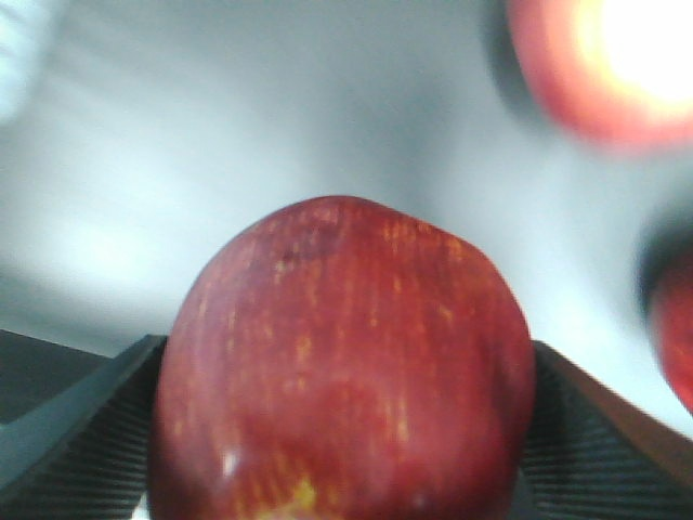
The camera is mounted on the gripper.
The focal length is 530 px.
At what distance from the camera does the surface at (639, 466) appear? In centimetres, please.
Its depth is about 7.5 cm.

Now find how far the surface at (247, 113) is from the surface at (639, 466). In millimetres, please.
Around 251 mm, point to point.

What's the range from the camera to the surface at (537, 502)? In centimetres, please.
It's 10.8 cm away.

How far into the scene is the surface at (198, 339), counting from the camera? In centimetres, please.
The camera is 9.1 cm from the surface at (198, 339).

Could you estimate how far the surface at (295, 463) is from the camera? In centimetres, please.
Around 7.3 cm.

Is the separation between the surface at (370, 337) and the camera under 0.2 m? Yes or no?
Yes

